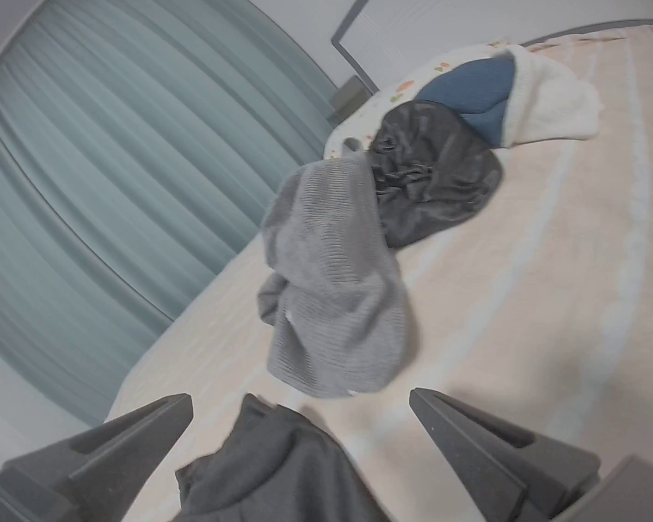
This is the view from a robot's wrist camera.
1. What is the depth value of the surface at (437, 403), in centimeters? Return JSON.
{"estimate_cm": 7.5}
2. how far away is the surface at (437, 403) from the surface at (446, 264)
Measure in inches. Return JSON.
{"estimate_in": 5.4}
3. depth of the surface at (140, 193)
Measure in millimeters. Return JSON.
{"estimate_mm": 1039}
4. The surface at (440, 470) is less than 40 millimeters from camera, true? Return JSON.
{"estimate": false}
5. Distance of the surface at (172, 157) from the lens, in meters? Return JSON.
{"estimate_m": 1.055}
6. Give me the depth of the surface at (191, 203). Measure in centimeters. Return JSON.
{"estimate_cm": 114.9}
